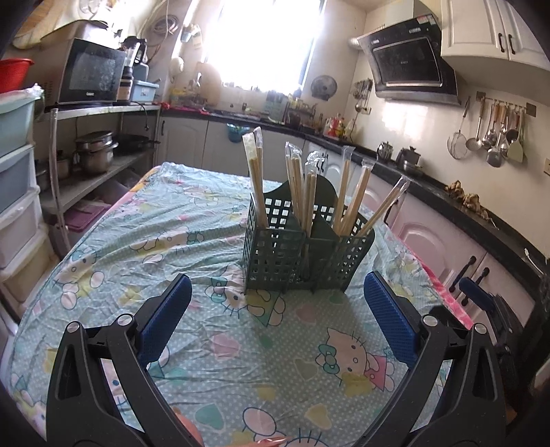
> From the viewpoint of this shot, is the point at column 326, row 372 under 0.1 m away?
no
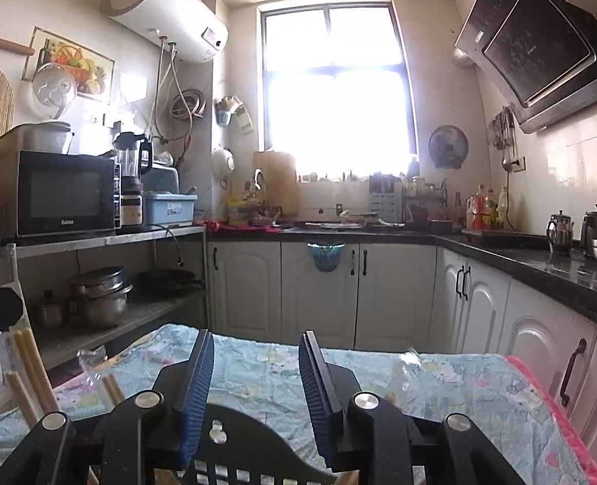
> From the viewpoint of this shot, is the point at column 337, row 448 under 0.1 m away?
yes
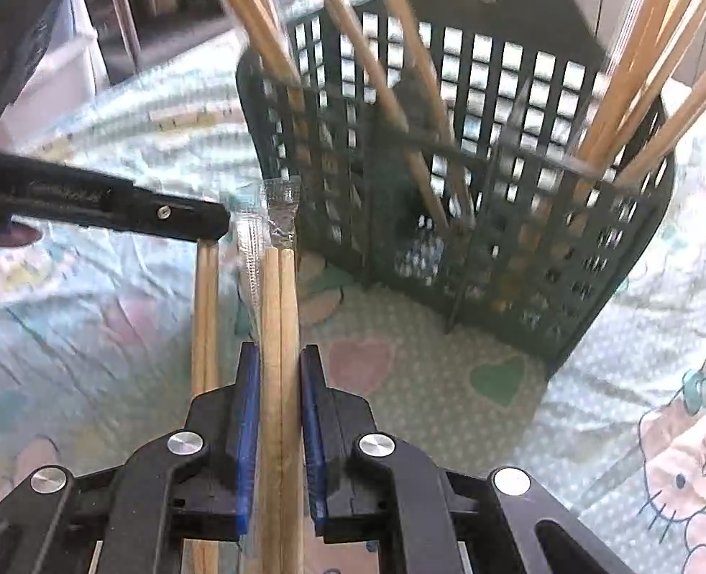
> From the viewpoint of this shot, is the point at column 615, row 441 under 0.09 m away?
no
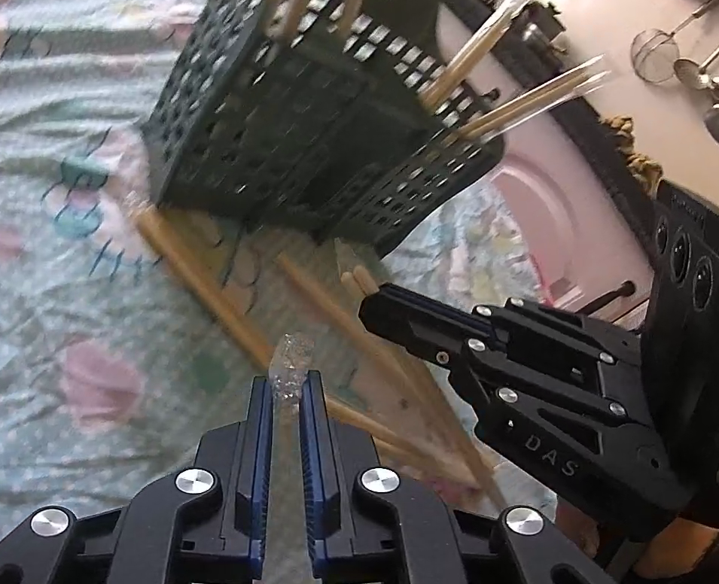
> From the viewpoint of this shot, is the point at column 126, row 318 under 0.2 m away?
yes
